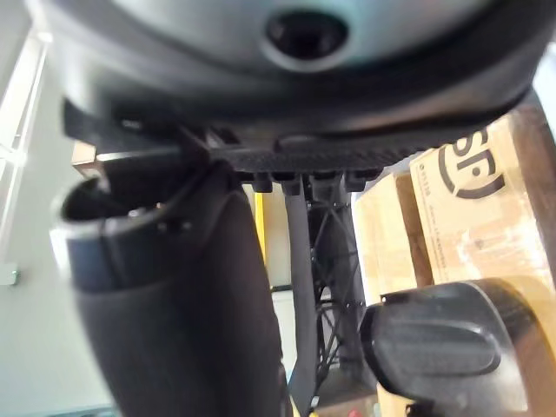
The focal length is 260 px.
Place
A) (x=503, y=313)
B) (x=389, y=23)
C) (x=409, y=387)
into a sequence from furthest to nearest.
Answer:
1. (x=409, y=387)
2. (x=503, y=313)
3. (x=389, y=23)

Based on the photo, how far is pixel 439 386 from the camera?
0.886 ft

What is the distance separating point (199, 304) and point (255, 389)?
0.034 m

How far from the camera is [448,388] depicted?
0.259 meters

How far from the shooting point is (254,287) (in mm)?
64

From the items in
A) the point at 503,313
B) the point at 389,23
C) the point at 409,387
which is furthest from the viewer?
the point at 409,387

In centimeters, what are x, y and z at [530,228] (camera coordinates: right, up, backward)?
(20.5, -1.2, -21.5)

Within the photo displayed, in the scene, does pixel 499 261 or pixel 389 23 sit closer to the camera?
pixel 389 23

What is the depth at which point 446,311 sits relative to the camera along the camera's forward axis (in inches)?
10.16

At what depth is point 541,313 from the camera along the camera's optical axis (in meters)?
0.209

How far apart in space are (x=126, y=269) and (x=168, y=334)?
1.5cm

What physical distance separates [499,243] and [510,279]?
0.032 m

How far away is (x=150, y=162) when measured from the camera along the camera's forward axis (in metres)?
0.050

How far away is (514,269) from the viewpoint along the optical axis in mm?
228

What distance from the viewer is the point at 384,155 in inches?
2.72

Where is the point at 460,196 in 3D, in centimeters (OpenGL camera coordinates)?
(18.6, 1.7, -27.6)

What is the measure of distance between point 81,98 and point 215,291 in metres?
0.045

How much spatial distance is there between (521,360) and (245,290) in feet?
0.838

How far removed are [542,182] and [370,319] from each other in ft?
0.866

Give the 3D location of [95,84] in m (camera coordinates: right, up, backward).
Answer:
(-0.034, 0.023, -0.047)

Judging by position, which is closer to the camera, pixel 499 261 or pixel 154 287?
pixel 154 287

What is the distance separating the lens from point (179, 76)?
44 mm
